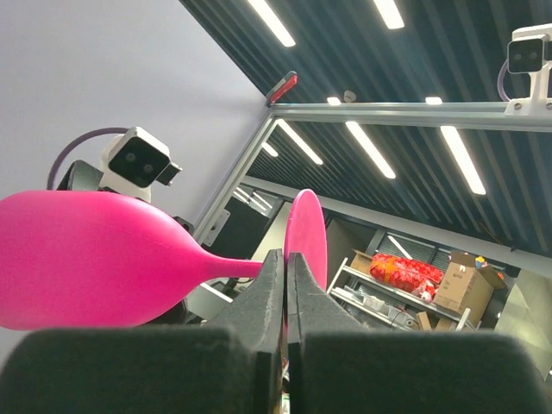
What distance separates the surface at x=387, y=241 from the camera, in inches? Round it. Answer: 193 inches or so.
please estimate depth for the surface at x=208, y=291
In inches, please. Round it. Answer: Looks like 47 inches.
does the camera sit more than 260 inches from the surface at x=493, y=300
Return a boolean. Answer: False
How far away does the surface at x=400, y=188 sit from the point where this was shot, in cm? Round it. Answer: About 423 centimeters.
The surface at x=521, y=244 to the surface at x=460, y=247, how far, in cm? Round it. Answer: Just about 65 centimeters.
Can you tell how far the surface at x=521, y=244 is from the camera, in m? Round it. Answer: 3.83 meters.
